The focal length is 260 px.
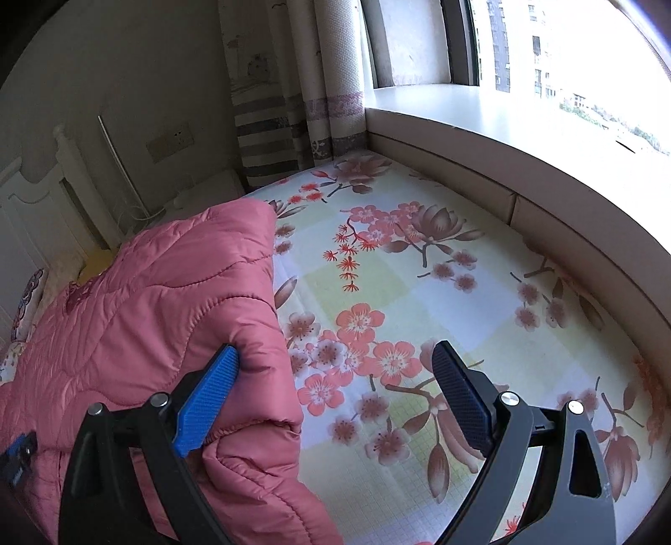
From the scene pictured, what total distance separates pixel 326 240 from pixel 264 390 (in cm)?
14.9

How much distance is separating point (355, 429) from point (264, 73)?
69.3 cm

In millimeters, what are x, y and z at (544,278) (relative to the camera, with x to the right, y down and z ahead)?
(158, 0, 150)

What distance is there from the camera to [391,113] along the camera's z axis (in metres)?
0.261

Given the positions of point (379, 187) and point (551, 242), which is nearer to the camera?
point (551, 242)

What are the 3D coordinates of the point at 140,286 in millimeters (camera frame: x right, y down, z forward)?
(-145, 6, 153)

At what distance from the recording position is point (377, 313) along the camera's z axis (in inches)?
6.43

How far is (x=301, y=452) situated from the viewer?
0.112m

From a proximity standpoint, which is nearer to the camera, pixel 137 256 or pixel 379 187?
pixel 137 256

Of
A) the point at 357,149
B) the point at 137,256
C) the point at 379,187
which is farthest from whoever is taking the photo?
the point at 357,149

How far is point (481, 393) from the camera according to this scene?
7.0 centimetres

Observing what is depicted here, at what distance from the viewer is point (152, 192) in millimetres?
762

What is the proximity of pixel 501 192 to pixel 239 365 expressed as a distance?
0.236m

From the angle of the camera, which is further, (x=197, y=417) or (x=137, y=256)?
(x=137, y=256)

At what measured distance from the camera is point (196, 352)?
0.368ft

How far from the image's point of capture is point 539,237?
166 mm

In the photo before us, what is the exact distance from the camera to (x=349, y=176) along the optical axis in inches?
11.72

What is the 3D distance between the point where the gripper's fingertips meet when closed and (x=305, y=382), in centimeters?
3.2

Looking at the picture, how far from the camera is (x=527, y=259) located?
6.49 inches

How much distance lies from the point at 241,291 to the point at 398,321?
0.094 meters

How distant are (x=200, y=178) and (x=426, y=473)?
1.041 meters

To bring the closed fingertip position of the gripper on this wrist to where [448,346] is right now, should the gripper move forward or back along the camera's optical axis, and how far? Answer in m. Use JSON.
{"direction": "back", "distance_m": 0.030}

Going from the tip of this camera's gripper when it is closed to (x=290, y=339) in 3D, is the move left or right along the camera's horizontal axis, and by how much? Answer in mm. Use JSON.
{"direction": "left", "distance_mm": 30}

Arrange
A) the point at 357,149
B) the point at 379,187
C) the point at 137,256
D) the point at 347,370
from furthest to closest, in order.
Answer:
the point at 357,149 > the point at 379,187 > the point at 137,256 > the point at 347,370

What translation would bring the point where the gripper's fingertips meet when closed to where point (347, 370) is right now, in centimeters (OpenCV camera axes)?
(0.6, 1.6, 1.2)

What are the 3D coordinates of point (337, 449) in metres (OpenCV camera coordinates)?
(0.001, 0.087, 0.111)

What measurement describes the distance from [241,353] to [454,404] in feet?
0.303
